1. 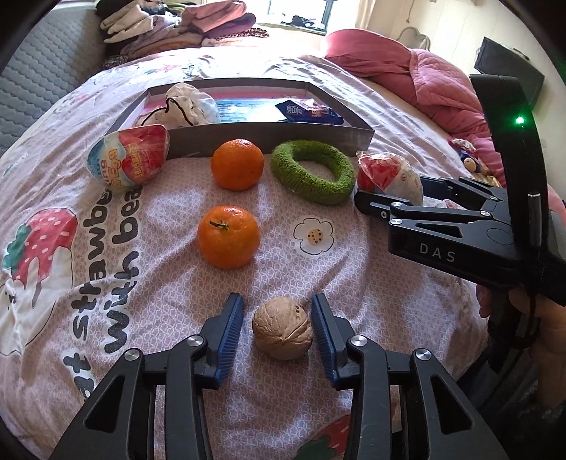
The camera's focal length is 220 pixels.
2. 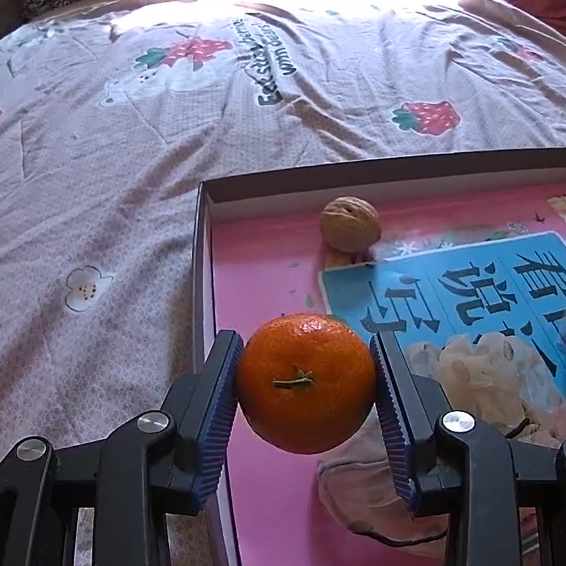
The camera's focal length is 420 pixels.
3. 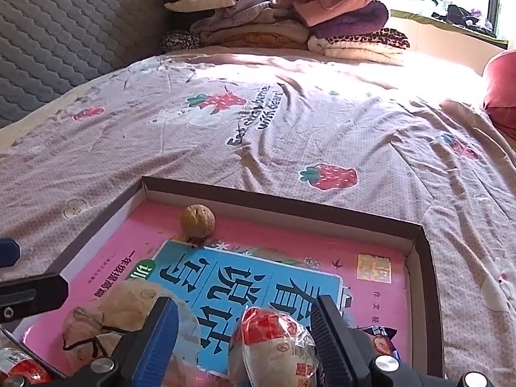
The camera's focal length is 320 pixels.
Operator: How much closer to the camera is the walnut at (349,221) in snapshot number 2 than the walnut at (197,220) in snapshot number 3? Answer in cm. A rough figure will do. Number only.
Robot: 6
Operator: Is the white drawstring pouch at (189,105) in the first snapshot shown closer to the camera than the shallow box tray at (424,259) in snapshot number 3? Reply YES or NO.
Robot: YES
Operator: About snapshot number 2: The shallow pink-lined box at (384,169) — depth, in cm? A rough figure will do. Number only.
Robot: 27
